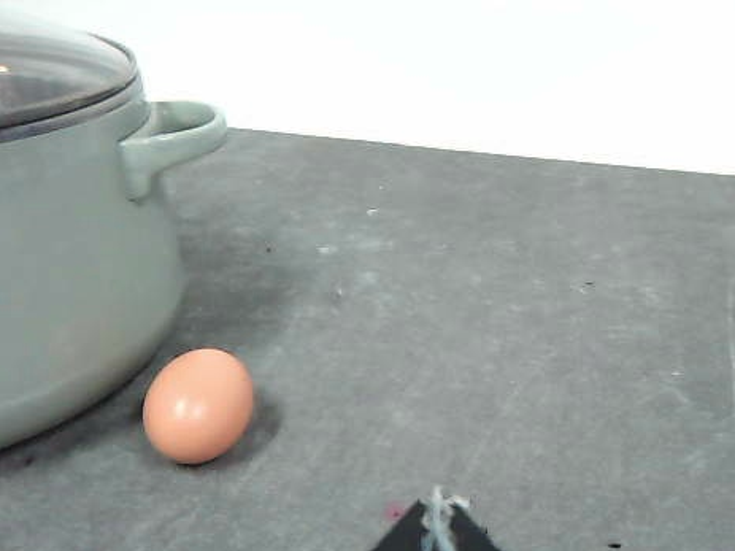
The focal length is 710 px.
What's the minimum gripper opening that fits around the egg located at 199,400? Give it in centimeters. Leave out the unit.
5.2
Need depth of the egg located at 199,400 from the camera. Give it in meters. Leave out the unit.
0.293
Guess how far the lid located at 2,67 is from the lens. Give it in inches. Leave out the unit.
14.8
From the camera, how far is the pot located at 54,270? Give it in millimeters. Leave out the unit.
275
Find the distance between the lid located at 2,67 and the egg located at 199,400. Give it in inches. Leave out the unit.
9.1
